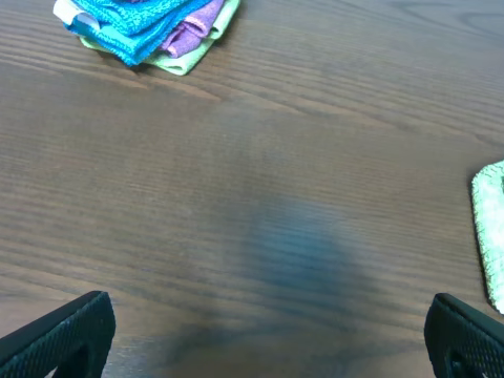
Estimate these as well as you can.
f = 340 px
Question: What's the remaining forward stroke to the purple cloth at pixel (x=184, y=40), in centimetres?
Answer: ~25.1 centimetres.

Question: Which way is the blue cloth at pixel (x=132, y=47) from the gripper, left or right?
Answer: Left.

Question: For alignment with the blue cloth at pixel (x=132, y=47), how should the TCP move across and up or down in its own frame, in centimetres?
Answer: Left: 10.3 centimetres, up: 5.6 centimetres.

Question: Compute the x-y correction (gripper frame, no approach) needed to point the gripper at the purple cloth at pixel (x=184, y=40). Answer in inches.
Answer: Left: 2.8 inches, up: 2.3 inches.

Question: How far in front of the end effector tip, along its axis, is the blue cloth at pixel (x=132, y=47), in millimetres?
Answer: ~211 millimetres.

